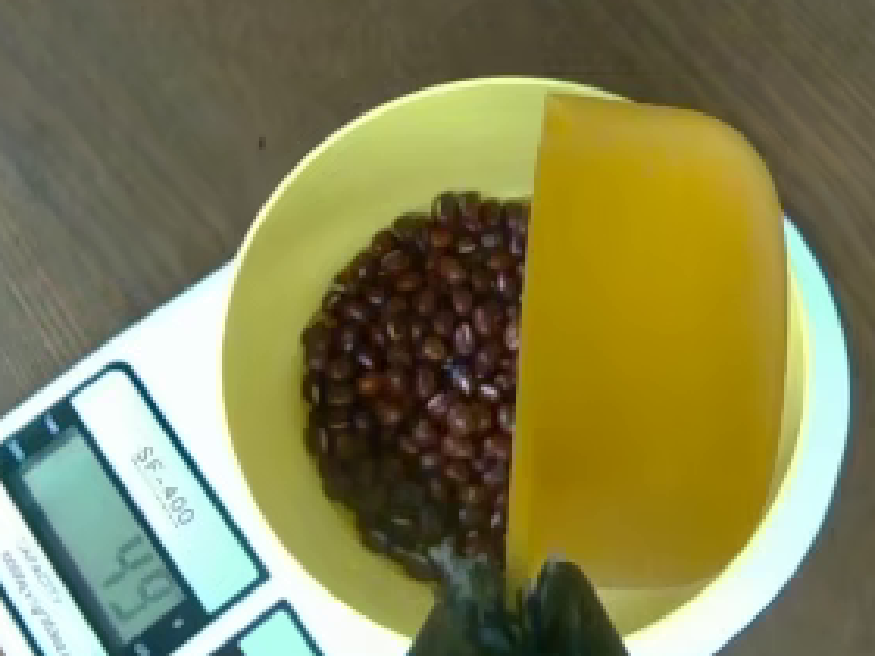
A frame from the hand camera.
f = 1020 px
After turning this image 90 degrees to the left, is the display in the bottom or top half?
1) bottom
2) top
1
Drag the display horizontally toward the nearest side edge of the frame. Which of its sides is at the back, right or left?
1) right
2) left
1
